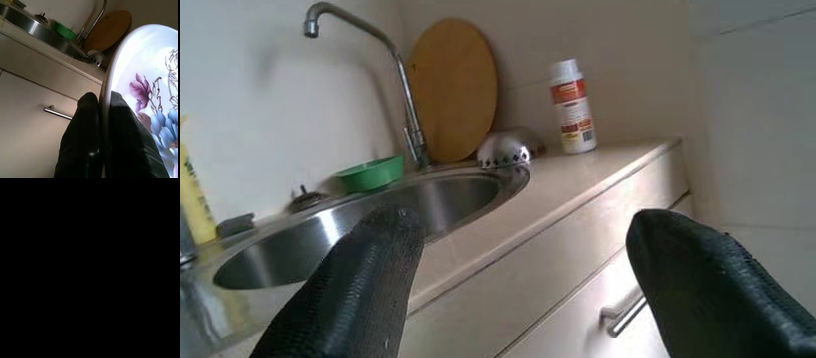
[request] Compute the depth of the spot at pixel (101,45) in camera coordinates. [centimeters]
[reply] The spot at pixel (101,45) sits about 82.2 centimetres away.
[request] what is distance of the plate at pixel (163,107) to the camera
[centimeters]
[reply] That's 14.6 centimetres.
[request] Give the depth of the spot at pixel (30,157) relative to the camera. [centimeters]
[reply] The depth is 49.2 centimetres.
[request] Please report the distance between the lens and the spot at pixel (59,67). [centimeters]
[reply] Looks like 36.0 centimetres.
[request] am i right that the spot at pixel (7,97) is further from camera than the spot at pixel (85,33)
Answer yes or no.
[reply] no
